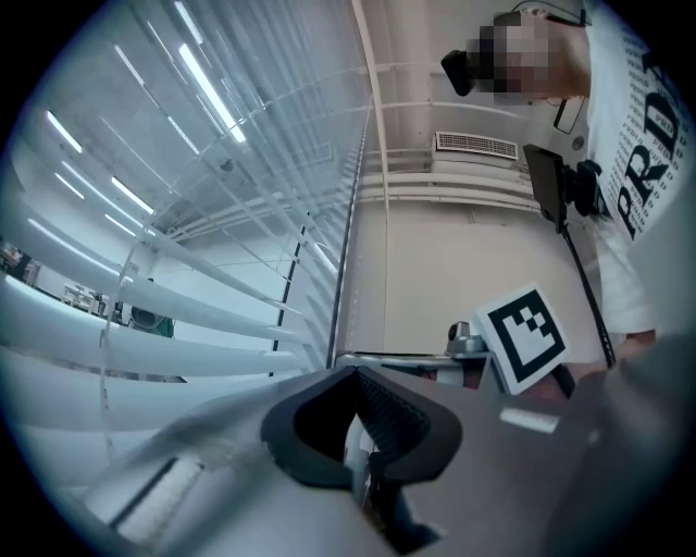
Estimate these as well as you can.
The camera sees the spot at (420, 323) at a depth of 53.1 in.
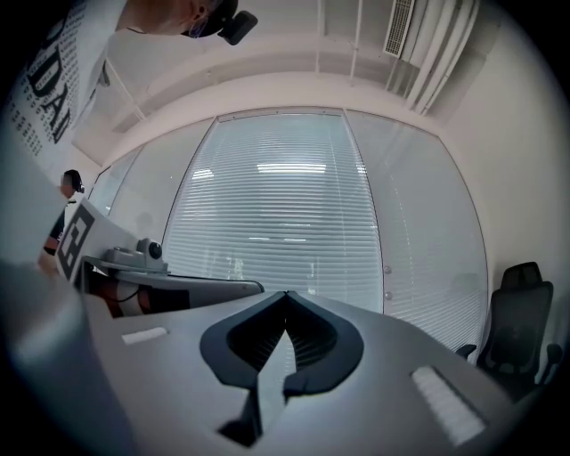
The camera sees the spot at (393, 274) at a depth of 18.5 in.
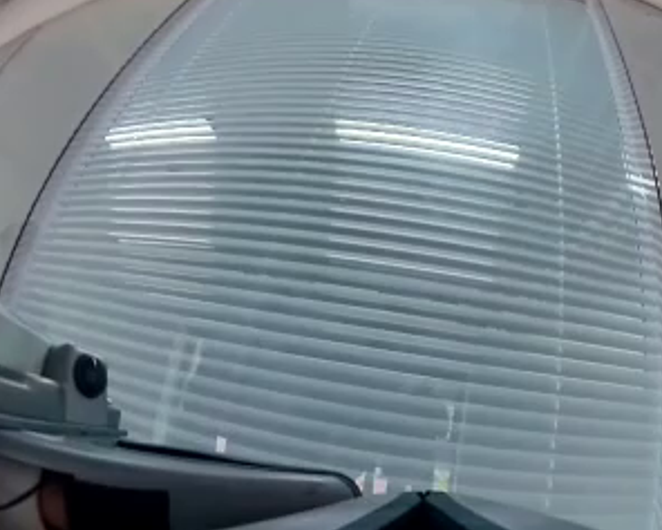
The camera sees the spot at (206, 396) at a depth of 14.8 in.
